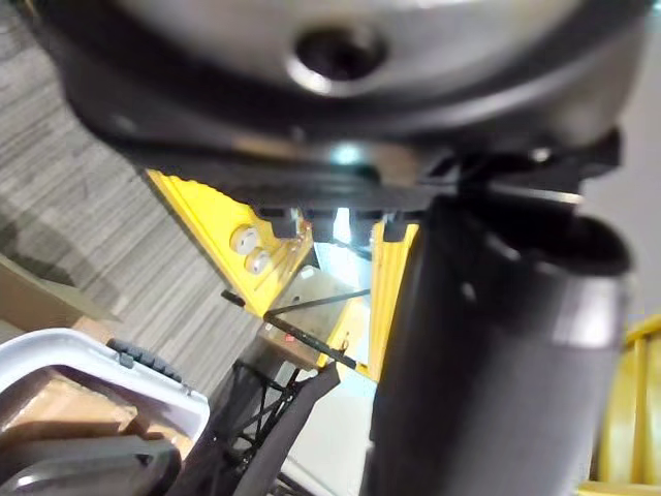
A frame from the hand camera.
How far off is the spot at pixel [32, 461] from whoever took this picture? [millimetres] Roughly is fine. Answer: I'd say 250 mm.
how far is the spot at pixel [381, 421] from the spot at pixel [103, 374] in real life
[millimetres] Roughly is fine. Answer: Around 396 mm, point to point.
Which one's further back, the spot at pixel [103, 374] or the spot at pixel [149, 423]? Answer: The spot at pixel [149, 423], I'd say.
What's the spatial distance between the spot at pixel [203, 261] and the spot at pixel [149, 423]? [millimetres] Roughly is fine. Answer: Roughly 939 mm.
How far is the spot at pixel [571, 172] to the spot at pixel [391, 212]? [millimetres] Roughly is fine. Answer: approx 49 mm
